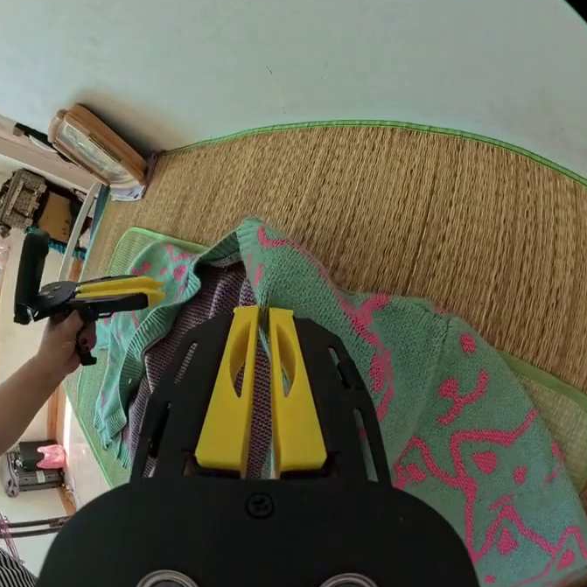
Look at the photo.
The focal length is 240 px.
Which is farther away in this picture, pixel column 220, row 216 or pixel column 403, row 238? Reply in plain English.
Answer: My answer is pixel column 220, row 216.
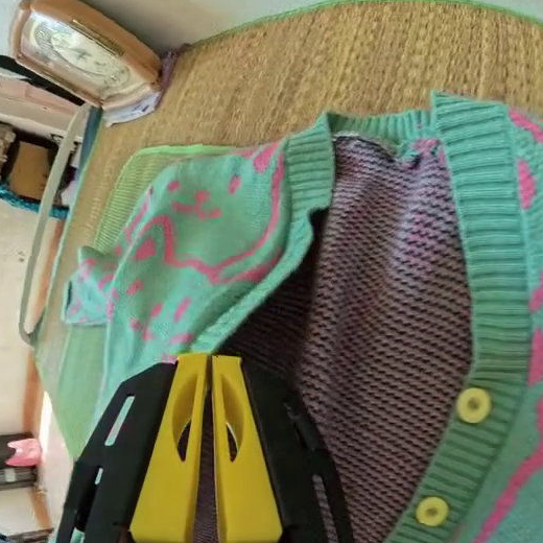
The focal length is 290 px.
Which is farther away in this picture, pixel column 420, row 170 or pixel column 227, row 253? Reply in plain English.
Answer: My answer is pixel column 227, row 253.
